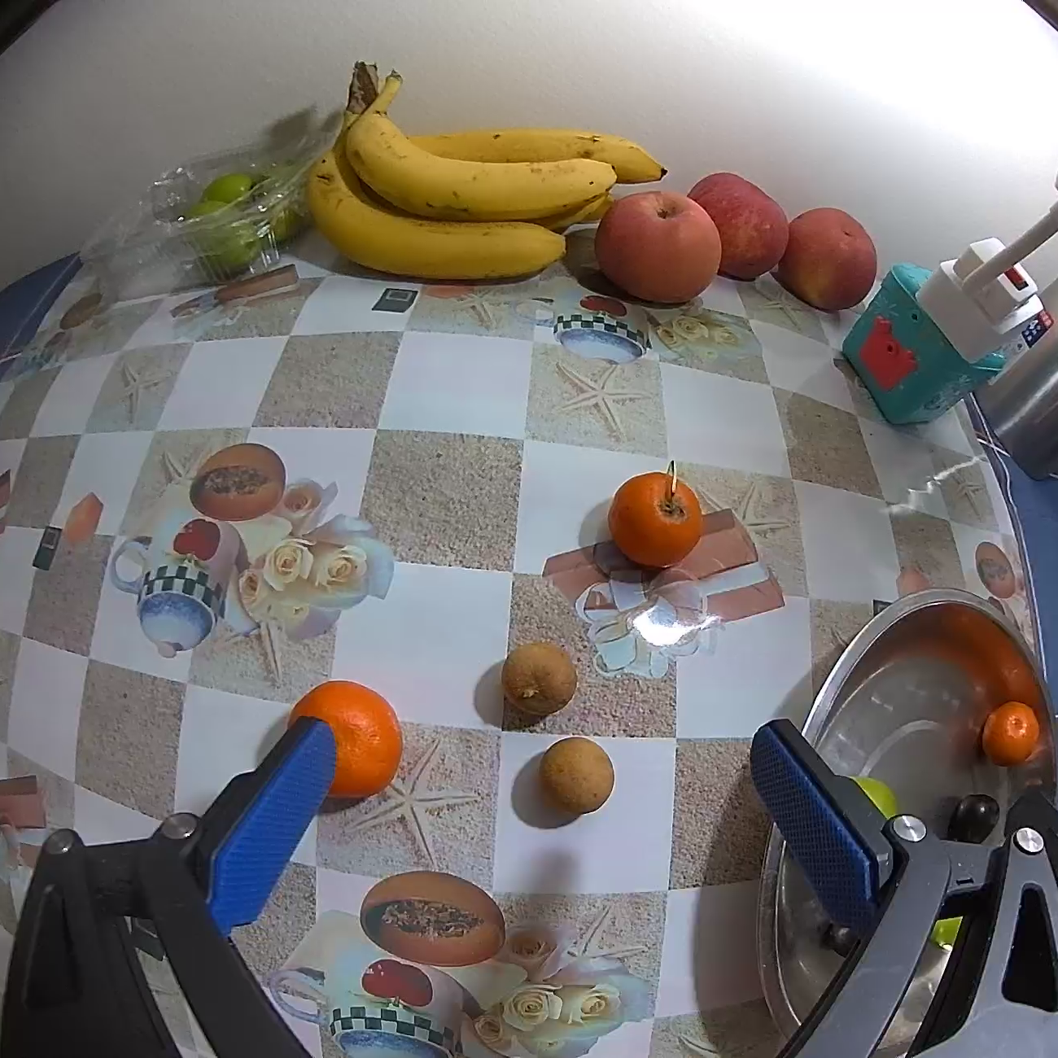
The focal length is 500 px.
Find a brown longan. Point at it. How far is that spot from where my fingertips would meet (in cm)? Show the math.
Where the fingertips would meet: pixel (538, 703), depth: about 13.1 cm
Brown longan: pixel (575, 776), depth: about 14.9 cm
Forward = object depth - fingertip depth = 14.9 - 13.1 = 1.8 cm
Right of the fingertips: about 1.2 cm
Down from the fingertips: about 2.9 cm
Straight-line distance = sqrt(forward^2 + right^2 + down^2) = sqrt(1.8^2 + 1.2^2 + 2.9^2) = 3.6 cm
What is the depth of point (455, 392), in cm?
21.7
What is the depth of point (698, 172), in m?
0.269
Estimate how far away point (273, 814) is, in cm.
7.7
